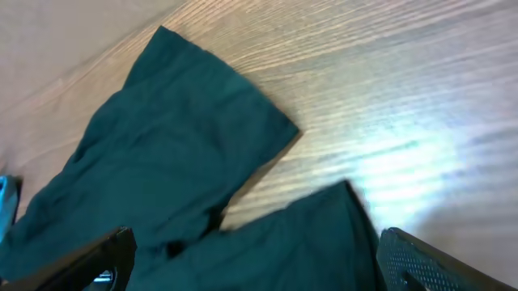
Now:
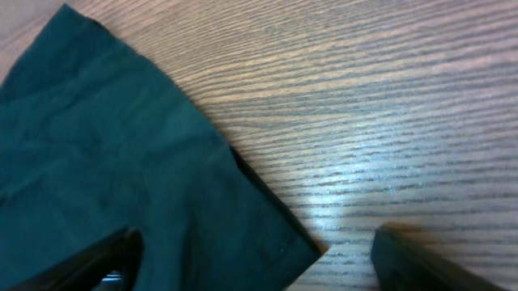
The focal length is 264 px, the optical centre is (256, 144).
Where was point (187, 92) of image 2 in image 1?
[234, 68]
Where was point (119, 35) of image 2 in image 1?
[189, 39]
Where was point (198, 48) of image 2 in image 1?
[238, 43]
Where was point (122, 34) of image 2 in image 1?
[191, 38]
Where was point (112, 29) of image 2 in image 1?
[184, 36]
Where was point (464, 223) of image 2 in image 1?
[359, 110]
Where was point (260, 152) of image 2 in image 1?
[274, 94]
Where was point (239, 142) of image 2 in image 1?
[263, 91]
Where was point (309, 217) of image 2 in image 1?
[297, 119]
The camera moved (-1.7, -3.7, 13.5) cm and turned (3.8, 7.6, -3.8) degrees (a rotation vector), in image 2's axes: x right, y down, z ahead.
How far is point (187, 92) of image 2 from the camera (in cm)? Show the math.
Same point in image 1: (234, 68)
Lens distortion: small
Corrected for the turn = (234, 68) rotated by (-3.8, -7.6, 3.8) degrees = (203, 83)
Parallax in x = 203 - 187 = 16 px
Pixels from centre = 203 - 256 = -53 px
Depth = (focal length * move right - pixels from centre * move ahead) / parallax = (264 * (-1.7) - (-53) * 13.5) / 16 = (-448.8 - (-715.5)) / 16 = 266.7 / 16 = 16.7 cm
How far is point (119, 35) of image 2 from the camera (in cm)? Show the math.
Same point in image 1: (189, 39)
Lens distortion: small
Corrected for the turn = (189, 39) rotated by (-3.8, -7.6, 3.8) degrees = (159, 50)
Parallax in x = 159 - 119 = 40 px
Pixels from centre = 159 - 256 = -97 px
Depth = (focal length * move right - pixels from centre * move ahead) / parallax = (264 * (-1.7) - (-97) * 13.5) / 40 = (-448.8 - (-1309.5)) / 40 = 860.7 / 40 = 21.5 cm
